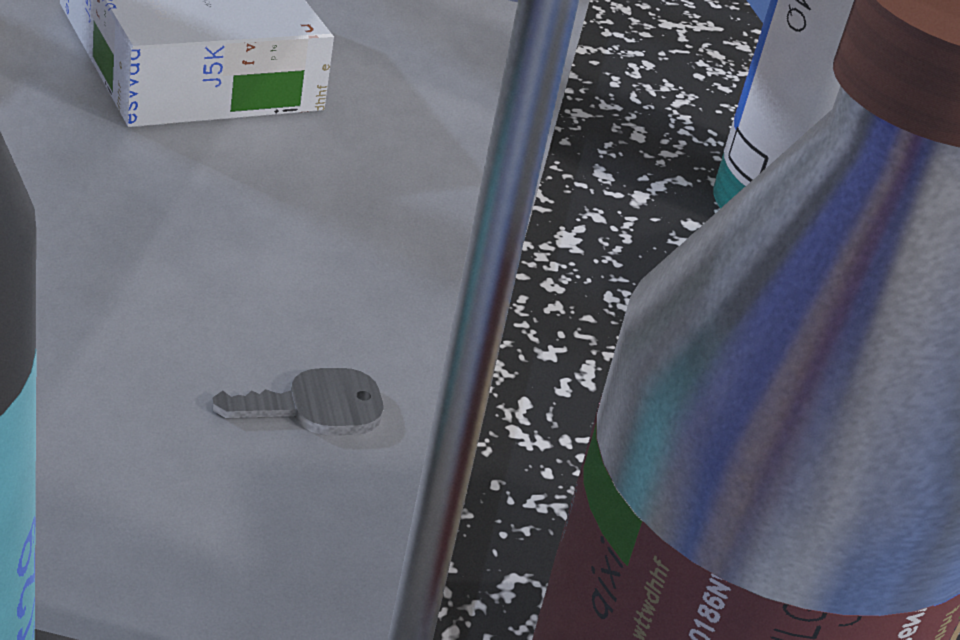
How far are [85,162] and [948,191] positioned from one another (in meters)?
0.339

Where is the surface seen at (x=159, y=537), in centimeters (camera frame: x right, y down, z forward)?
(-7.5, 5.1, 36.6)

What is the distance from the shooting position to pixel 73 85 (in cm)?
52.2

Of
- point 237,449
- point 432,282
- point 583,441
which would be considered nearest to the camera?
point 237,449

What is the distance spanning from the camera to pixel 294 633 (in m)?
0.349

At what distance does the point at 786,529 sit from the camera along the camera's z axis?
215 mm

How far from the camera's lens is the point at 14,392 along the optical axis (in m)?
0.232

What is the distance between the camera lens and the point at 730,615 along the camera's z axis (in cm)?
22.7

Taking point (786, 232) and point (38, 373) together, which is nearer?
point (786, 232)

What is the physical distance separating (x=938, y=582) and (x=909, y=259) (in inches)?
1.97

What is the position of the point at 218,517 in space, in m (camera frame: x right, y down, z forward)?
(-0.063, 0.047, 0.374)

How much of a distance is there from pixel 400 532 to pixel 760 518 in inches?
6.95

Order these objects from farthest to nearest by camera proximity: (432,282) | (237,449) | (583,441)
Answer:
(432,282), (583,441), (237,449)

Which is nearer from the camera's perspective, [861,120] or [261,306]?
[861,120]

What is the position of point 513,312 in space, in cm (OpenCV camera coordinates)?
(1.0, -0.2, 47.1)

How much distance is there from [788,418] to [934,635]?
4.9 centimetres

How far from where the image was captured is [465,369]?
0.895 ft

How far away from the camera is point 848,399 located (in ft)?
0.684

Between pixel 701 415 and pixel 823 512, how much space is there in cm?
2.1

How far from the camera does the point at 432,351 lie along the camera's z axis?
0.440 meters

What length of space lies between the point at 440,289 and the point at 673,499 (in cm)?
24.6

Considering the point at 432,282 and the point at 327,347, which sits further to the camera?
the point at 432,282

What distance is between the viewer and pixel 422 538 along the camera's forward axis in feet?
0.977
